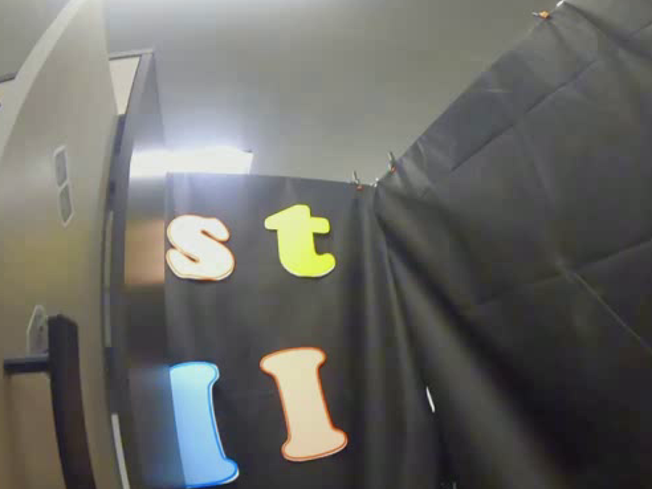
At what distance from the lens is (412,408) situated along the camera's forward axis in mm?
1004

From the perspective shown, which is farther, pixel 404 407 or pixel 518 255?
pixel 404 407

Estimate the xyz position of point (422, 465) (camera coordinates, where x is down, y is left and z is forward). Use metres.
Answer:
(0.630, -0.255, 0.924)

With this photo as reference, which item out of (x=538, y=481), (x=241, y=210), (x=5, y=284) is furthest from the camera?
(x=241, y=210)

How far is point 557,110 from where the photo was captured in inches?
27.86

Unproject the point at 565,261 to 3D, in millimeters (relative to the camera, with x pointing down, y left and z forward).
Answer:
(12, -432, 686)

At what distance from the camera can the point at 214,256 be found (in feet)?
3.456

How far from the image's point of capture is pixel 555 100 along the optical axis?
2.331 ft

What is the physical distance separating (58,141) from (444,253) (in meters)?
0.933

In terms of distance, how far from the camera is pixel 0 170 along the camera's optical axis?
16.6cm

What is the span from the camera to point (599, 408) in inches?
22.54

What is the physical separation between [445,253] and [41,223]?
3.091 feet

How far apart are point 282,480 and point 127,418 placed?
68.0 centimetres

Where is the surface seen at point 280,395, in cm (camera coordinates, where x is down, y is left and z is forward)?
(39.6, 10.8, 92.3)

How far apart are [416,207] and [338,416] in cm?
67.6

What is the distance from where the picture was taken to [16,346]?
0.559 feet

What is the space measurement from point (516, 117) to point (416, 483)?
3.373 ft

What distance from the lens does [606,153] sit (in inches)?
23.78

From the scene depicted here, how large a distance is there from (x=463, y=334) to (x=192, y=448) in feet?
2.264

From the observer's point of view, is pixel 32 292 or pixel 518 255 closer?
pixel 32 292

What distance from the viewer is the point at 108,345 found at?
0.342 meters

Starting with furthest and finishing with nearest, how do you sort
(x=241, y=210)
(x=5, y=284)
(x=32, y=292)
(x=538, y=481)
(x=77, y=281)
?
(x=241, y=210), (x=538, y=481), (x=77, y=281), (x=32, y=292), (x=5, y=284)

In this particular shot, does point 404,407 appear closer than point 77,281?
No
